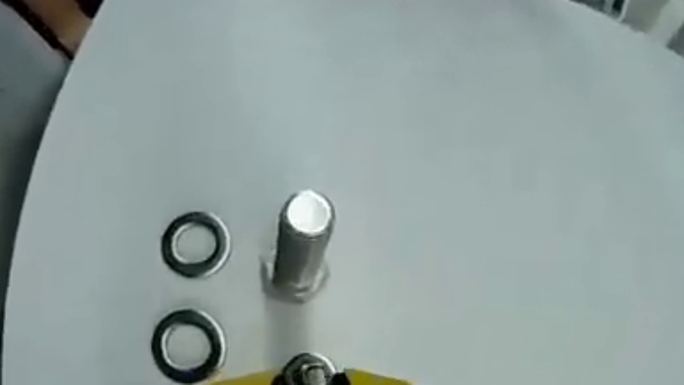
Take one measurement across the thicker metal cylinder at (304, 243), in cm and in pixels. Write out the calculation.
Actual size ≈ 1.9 cm
Opposite edges: (276, 238), (327, 248)
Apparent size = √((327 - 276)² + (248 - 238)²) = 52 px
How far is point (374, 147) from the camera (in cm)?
22.8
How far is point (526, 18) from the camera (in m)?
0.36
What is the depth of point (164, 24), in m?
0.28
